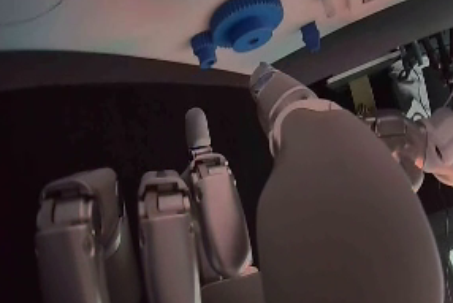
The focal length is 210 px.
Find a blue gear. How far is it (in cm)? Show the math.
Location: (244, 23)
Endpoints: (213, 38), (281, 4)
Apparent size = sqrt((281 - 213)^2 + (38 - 4)^2) = 76 px
Real size: about 5.6 cm
Depth = focal length * real size / apparent size = 210 * 5.6 / 76 = 15.5 cm
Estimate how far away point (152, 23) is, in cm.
12.7
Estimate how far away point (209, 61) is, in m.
0.174
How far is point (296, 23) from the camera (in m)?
0.209
